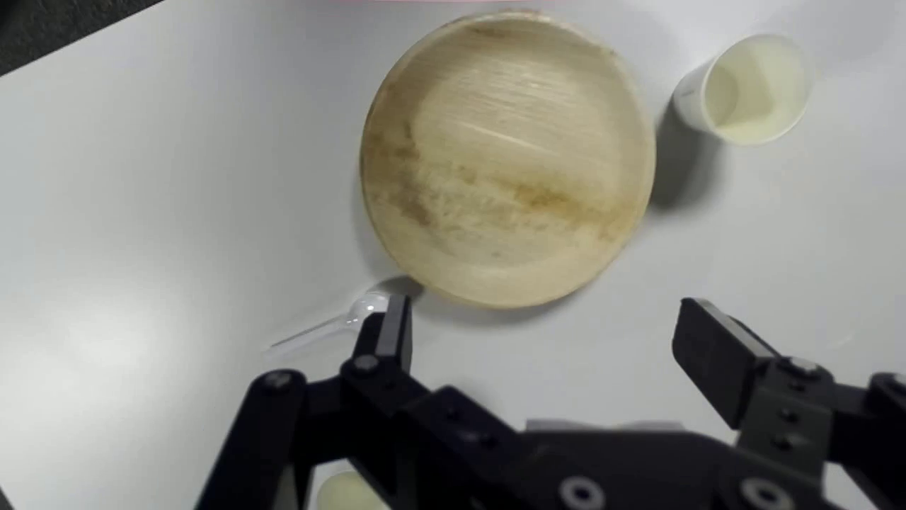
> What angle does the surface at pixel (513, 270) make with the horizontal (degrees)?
about 22 degrees
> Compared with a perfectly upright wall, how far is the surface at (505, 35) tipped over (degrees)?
about 52 degrees
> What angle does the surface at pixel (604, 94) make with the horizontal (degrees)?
about 27 degrees
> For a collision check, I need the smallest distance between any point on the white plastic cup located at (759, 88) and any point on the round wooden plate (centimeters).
about 2.5cm
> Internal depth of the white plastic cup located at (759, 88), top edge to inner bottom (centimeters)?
about 7.8cm
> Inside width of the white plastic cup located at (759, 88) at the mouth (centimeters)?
about 7.2cm
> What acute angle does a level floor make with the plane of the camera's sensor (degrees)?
about 15 degrees
